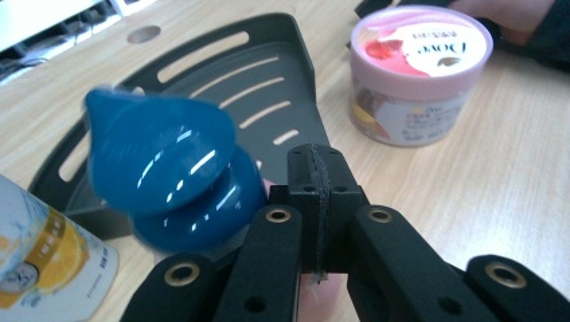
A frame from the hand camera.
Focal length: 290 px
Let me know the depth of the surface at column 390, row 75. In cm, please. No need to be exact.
20 cm
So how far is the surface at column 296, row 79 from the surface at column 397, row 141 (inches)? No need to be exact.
5 in
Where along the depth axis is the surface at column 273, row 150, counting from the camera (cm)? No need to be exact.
25 cm
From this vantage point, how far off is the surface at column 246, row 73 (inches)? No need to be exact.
13 in
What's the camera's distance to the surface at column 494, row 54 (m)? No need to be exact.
0.30 m
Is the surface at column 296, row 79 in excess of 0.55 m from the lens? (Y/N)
N
